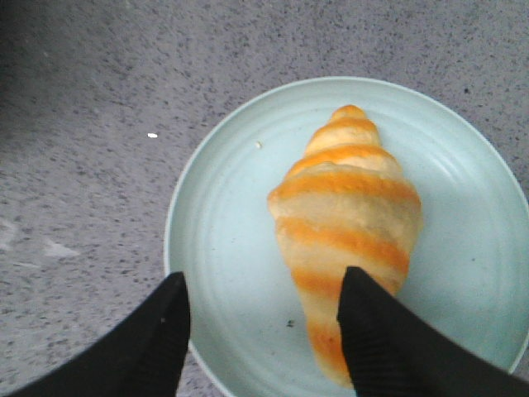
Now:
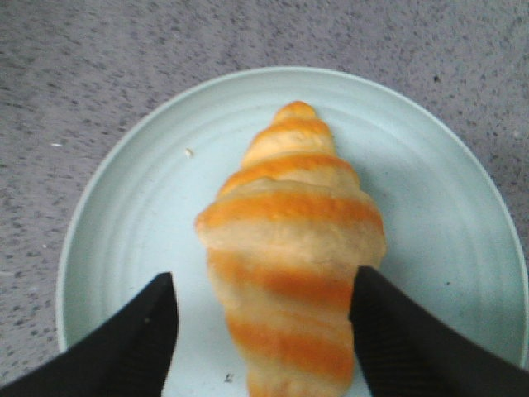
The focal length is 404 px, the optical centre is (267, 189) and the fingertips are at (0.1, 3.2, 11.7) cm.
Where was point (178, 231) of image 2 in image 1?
[249, 207]
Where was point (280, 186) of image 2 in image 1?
[341, 168]
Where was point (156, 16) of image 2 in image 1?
[231, 34]
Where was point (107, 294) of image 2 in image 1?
[195, 251]
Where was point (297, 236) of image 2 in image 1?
[355, 205]
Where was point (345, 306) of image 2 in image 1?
[391, 262]
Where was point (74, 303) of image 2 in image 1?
[174, 255]
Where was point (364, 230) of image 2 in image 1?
[407, 205]
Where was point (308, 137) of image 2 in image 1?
[361, 133]
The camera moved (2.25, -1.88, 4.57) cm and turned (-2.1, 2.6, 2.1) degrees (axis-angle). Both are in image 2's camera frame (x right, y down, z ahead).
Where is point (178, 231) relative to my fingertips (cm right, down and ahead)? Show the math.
In image 1: (249, 207)
Lens distortion: small
With the camera's turn undone = (249, 207) rotated by (2.1, -2.6, -2.1) degrees = (231, 193)
Parallax in x = 231 − 178 = 53 px
Pixels from centre = 231 − 267 = -36 px
Depth = (focal length × move right − pixels from centre × move ahead) / parallax = (404 × 2.25 − (-36) × 4.57) / 53 = (909 − (-164.52)) / 53 = 1073.52 / 53 = 20.3 cm
Right of the camera = (x − centre x) × depth / focal length = (178 − 267) × 20.3 / 404 = -4.5 cm
Down from the camera = (y − centre y) × depth / focal length = (231 − 189) × 20.3 / 404 = 2.1 cm
Offset = (right, down, depth) − fingertips = (-4.5, 2.1, 20.3) − (0.1, 3.2, 11.7) = (-4.6, -1.1, 8.6) cm
Would the fingertips close on that exact spot? no
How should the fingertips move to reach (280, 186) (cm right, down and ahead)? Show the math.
In image 1: (341, 168)
Lens distortion: small
With the camera's turn undone = (341, 168) rotated by (2.1, -2.6, -2.1) degrees = (321, 151)
Parallax in x = 321 − 280 = 41 px
Pixels from centre = 321 − 267 = 54 px
Depth = (focal length × move right − pixels from centre × move ahead) / parallax = (404 × 2.25 − 54 × 4.57) / 41 = (909 − 246.78) / 41 = 662.22 / 41 = 16.2 cm
Right of the camera = (x − centre x) × depth / focal length = (280 − 267) × 16.2 / 404 = 0.5 cm
Down from the camera = (y − centre y) × depth / focal length = (186 − 189) × 16.2 / 404 = -0.1 cm
Offset = (right, down, depth) − fingertips = (0.5, -0.1, 16.2) − (0.1, 3.2, 11.7) = (0.4, -3.3, 4.5) cm
Would the fingertips close on that exact spot? no
